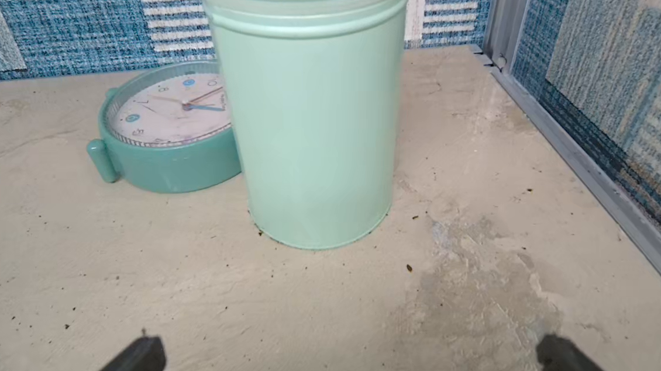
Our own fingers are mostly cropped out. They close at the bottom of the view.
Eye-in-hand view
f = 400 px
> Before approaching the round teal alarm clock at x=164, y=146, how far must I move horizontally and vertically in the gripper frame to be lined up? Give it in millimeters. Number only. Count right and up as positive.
[-133, -40]
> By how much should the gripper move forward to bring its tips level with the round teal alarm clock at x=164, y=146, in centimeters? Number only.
18.2
